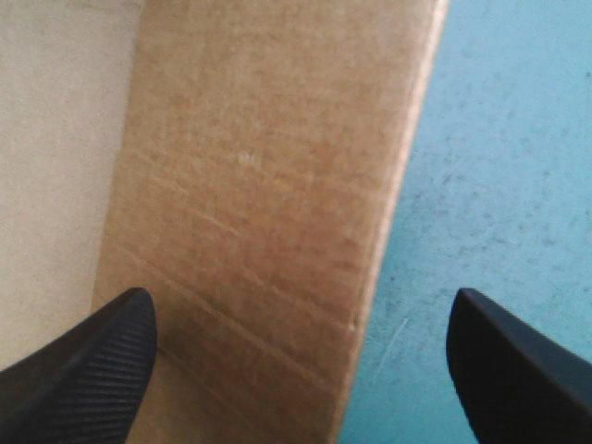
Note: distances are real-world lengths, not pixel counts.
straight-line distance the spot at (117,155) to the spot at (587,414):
17.8 cm
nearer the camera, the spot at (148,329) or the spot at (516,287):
The spot at (148,329)
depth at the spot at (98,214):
19.3 cm
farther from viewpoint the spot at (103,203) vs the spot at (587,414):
The spot at (103,203)
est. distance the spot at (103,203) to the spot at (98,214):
0.5 cm
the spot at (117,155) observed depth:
19.1 cm
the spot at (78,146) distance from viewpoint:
19.1 cm
